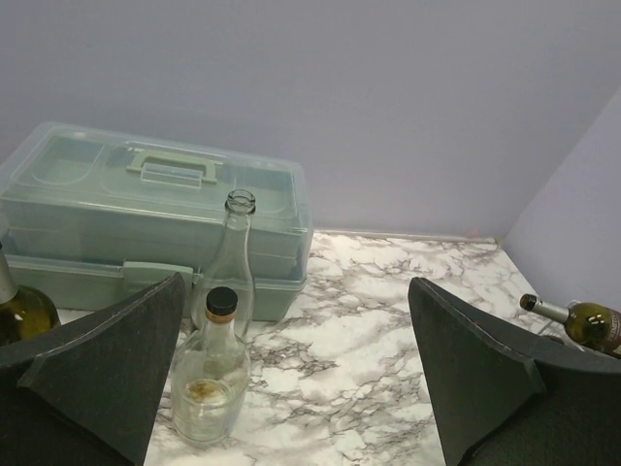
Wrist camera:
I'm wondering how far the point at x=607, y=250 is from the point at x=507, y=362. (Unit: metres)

0.932 metres

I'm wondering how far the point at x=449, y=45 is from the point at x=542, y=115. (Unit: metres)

0.297 metres

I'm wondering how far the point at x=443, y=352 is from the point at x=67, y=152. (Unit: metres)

0.563 metres

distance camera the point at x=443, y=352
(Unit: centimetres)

11.1 centimetres

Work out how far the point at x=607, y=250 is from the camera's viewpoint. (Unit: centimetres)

79.9 centimetres

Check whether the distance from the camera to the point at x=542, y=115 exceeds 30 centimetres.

yes

